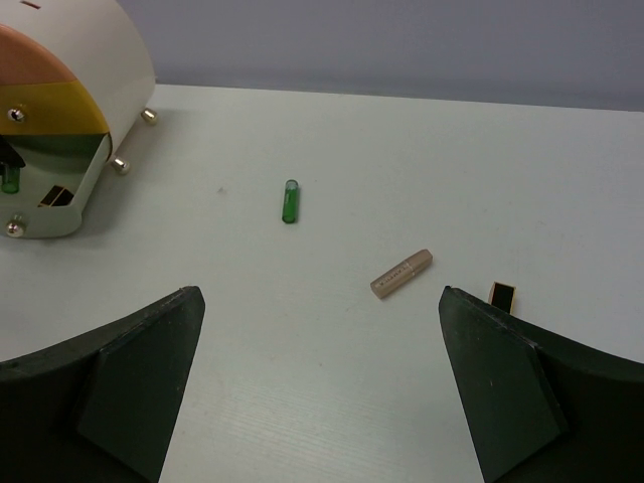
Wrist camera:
In image coordinates where y increases downward, which object has the smaller y value: the rose-gold tube at (406, 271) or the green tube at (292, 190)?
Answer: the green tube
After applying np.flipud to the image, which would appear lower, the green tube at (292, 190) or the rose-gold tube at (406, 271)?
Answer: the green tube
After rotating this photo by 180 degrees, is the rose-gold tube at (406, 271) to the left or right of the green tube at (292, 190)?
Answer: left
If the arm carries something sideways from the green tube at (292, 190) to the rose-gold tube at (406, 271), which direction does it move across the picture, right or left?
Answer: right
